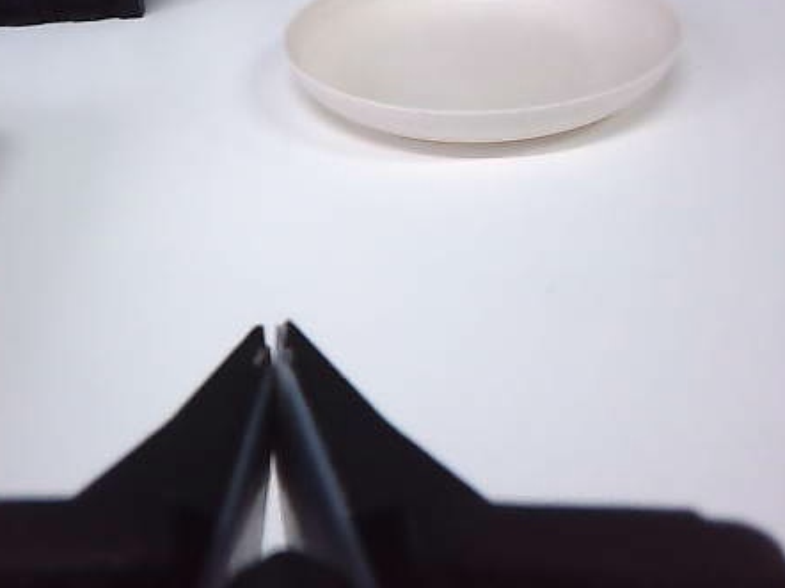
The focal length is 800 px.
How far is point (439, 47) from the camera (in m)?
0.459
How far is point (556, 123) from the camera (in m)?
0.354
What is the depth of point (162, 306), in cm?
30.4
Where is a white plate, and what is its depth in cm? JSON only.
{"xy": [467, 52], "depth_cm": 45.1}
